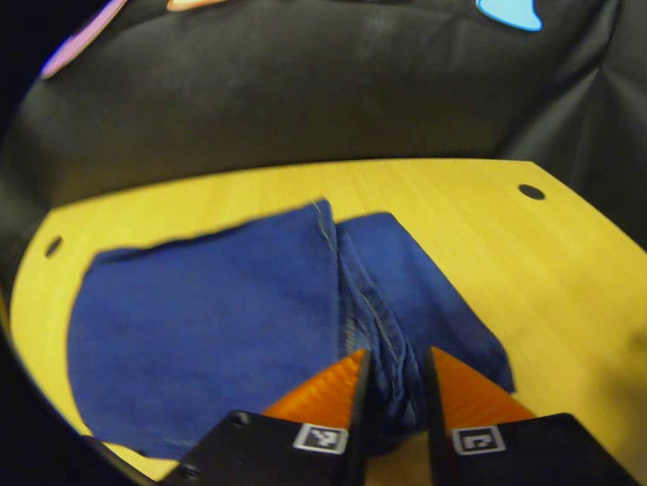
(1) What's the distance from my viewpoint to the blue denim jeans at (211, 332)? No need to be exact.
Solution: The blue denim jeans at (211, 332) has a depth from the camera of 19 centimeters.
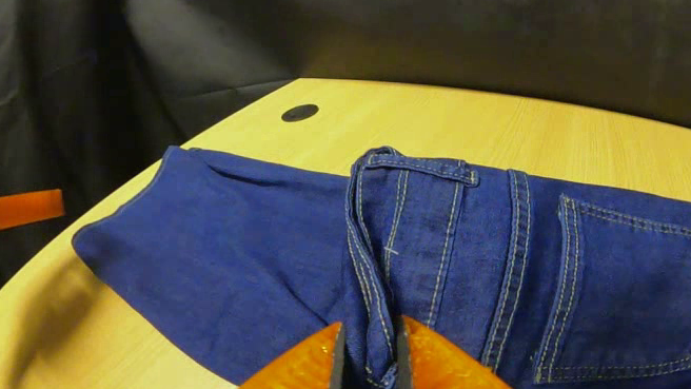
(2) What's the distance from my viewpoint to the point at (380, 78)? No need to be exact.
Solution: The point at (380, 78) has a depth from the camera of 53 centimeters.
